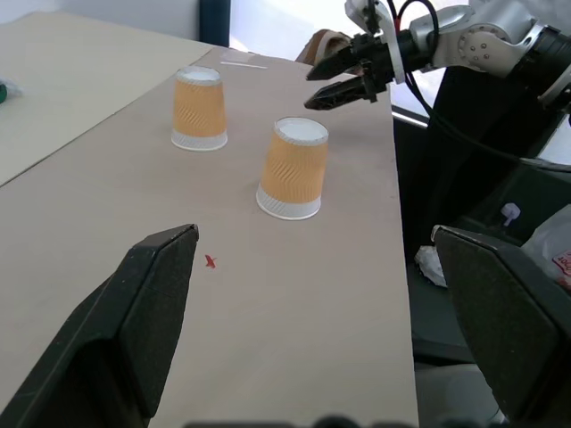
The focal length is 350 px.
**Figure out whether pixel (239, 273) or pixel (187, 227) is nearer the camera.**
Pixel (187, 227)

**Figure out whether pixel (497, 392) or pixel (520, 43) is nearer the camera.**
Pixel (497, 392)

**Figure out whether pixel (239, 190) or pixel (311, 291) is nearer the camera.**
Pixel (311, 291)

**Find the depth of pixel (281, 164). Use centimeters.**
32.6cm

